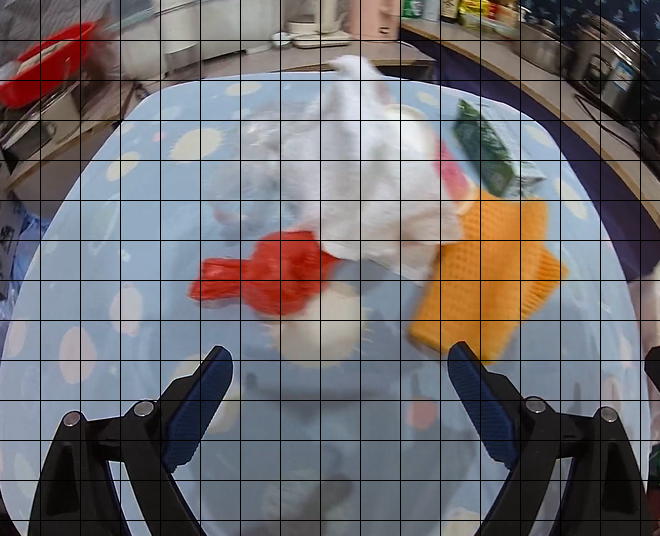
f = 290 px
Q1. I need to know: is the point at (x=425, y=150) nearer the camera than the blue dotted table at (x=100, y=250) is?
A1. yes

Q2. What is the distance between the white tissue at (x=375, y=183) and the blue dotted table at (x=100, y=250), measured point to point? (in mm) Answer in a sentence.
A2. The distance separating the white tissue at (x=375, y=183) and the blue dotted table at (x=100, y=250) is roughly 238 millimeters.

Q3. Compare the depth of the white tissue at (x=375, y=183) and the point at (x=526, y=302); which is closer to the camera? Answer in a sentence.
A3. Looking at the white tissue at (x=375, y=183) and the point at (x=526, y=302), the camera sits closer to the white tissue at (x=375, y=183).

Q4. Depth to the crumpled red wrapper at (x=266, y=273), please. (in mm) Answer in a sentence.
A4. The scene depth at the crumpled red wrapper at (x=266, y=273) is 150 millimeters.

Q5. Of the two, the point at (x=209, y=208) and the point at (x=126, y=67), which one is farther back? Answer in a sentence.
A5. Out of the point at (x=209, y=208) and the point at (x=126, y=67), the one further from the camera is the point at (x=126, y=67).

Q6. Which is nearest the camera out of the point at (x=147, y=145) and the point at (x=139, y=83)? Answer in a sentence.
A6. Of the point at (x=147, y=145) and the point at (x=139, y=83), the shallower in depth is the point at (x=147, y=145).

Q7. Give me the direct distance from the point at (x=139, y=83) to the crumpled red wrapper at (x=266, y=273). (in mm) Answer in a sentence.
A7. The straight-line distance between the point at (x=139, y=83) and the crumpled red wrapper at (x=266, y=273) is 621 millimeters.

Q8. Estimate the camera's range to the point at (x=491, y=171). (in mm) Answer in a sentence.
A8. In this image, the depth of the point at (x=491, y=171) is roughly 239 millimeters.

